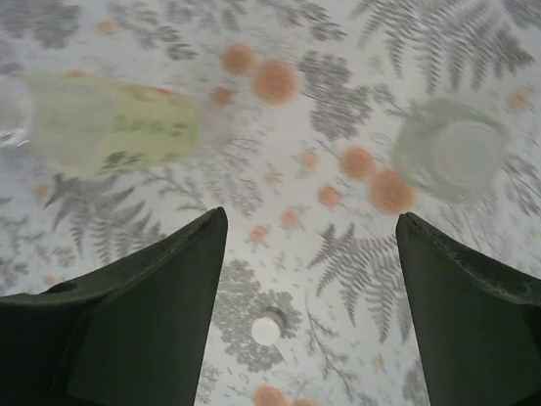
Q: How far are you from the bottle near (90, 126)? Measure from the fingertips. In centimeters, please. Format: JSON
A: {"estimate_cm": 12.9}
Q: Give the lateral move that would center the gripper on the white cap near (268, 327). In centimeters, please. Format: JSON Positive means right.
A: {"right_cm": -4.2}
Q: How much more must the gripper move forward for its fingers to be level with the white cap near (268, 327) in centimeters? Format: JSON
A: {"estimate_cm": 3.8}
